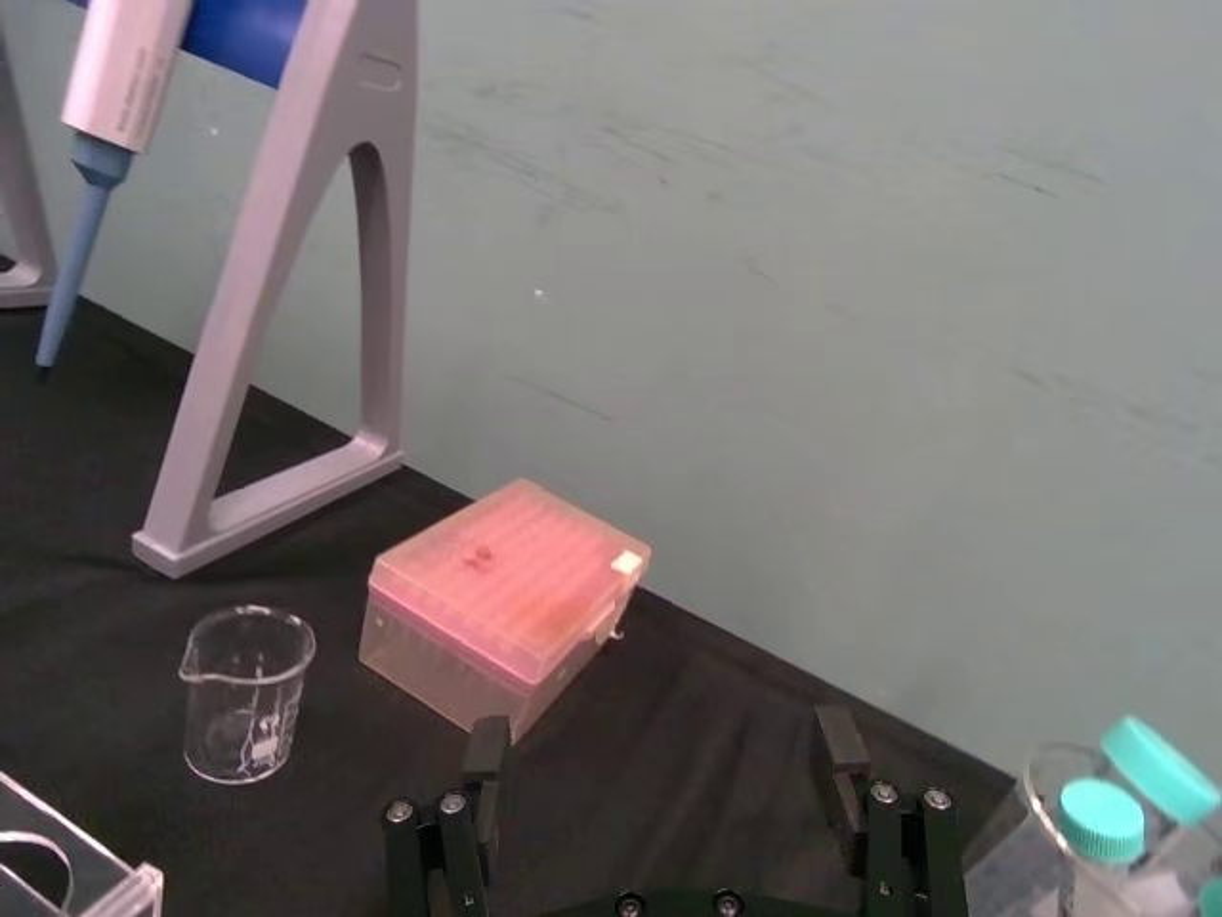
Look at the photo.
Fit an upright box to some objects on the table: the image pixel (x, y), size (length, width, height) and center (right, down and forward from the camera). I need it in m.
1. glass beaker: [243, 667], [0.037, 0.037, 0.051], [-0.127, 0.083, 0.259] m

